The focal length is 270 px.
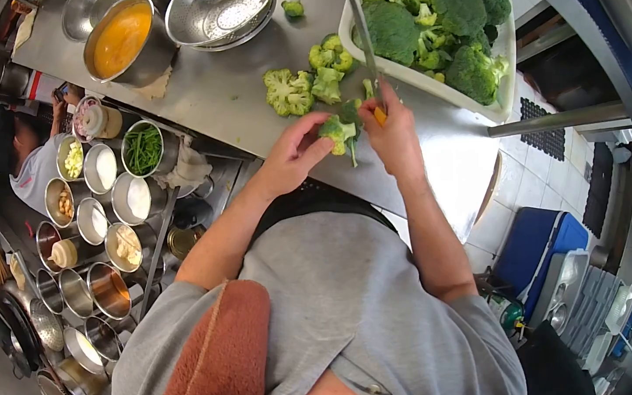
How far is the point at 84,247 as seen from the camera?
0.488 meters

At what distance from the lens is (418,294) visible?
259mm

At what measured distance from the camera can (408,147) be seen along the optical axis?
0.337m

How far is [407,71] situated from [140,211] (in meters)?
0.638

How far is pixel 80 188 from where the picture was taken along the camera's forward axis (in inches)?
21.08

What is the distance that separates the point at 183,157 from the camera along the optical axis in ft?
1.719

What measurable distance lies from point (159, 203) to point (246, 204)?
1.083 ft

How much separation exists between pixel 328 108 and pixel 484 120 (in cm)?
36.6

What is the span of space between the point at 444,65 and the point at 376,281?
1.295 ft

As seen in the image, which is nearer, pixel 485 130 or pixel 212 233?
pixel 212 233

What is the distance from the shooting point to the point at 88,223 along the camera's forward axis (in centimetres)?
51.1

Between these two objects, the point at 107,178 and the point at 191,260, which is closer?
the point at 191,260

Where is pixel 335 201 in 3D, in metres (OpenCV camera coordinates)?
(0.036, 0.008, 0.507)

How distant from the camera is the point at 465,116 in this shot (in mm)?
503

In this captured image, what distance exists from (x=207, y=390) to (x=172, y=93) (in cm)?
55.0

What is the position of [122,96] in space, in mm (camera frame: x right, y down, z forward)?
(-439, -232, 468)

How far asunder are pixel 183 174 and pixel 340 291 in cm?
44.7

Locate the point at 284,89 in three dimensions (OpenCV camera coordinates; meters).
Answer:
(-0.052, -0.187, 0.439)

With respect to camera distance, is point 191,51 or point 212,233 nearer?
point 212,233

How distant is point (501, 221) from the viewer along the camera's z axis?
1.363 m

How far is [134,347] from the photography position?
0.192m
